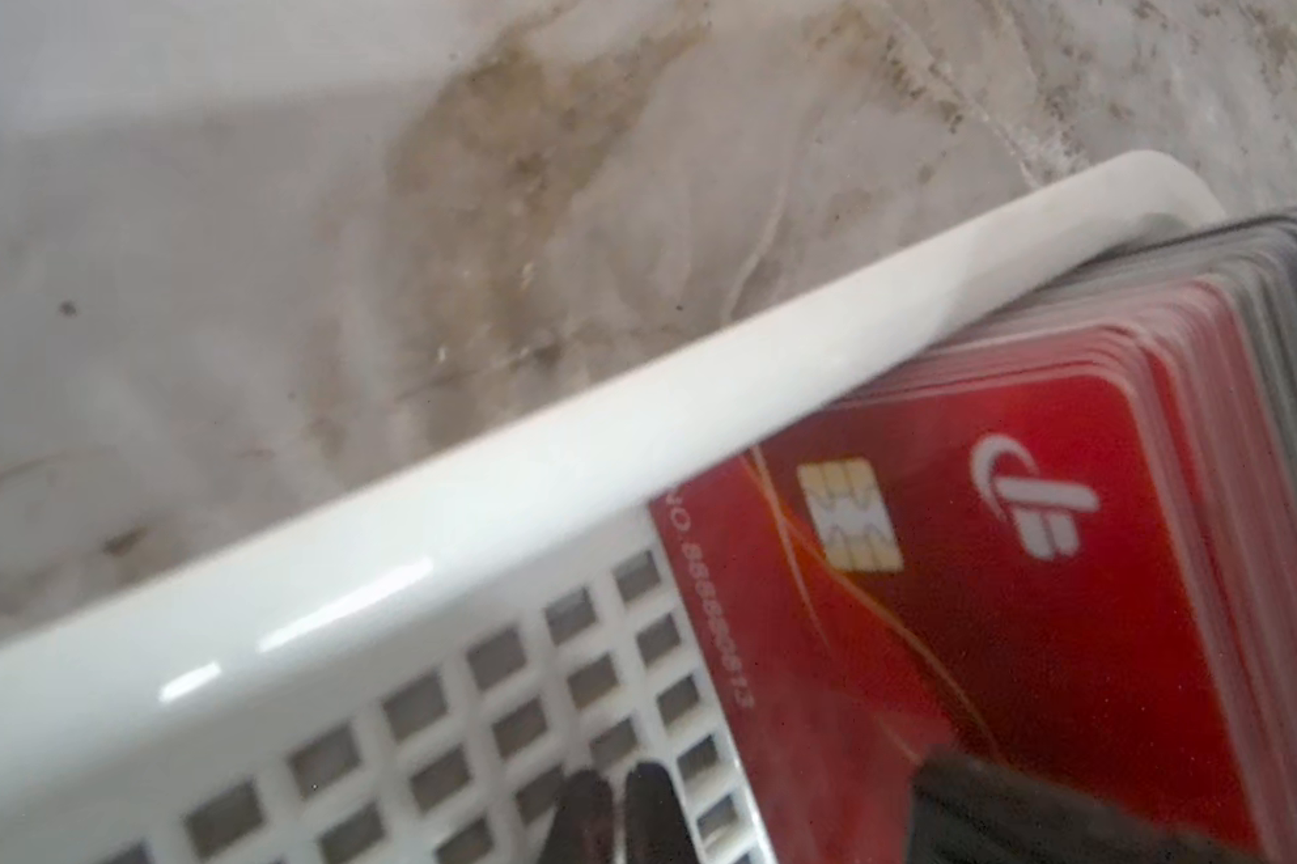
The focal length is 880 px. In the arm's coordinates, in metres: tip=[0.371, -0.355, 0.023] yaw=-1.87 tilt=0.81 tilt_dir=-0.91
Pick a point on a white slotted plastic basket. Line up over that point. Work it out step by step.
White slotted plastic basket: pixel (174, 842)
Going straight down, the gripper lands at: (592, 796)
Offset right in the picture ≈ -0.043 m
Offset up in the picture ≈ 0.004 m
Picture right, in the arm's axes = (cos(yaw), sin(yaw)) = (cos(-1.87), sin(-1.87)) = (-0.295, -0.956)
Picture up, in the arm's axes = (-sin(yaw), cos(yaw)) = (0.956, -0.295)
Move = offset right * picture right + offset up * picture up = -0.043 * (-0.295, -0.956) + 0.004 * (0.956, -0.295) = (0.017, 0.040) m
Goal = tip + move = (0.371, -0.355) + (0.017, 0.040) = (0.388, -0.315) m
Length of the move = sqrt(0.017^2 + 0.040^2) = 0.043 m
Lined up already (within 0.02 m)? 0.043 >= 0.02, so no
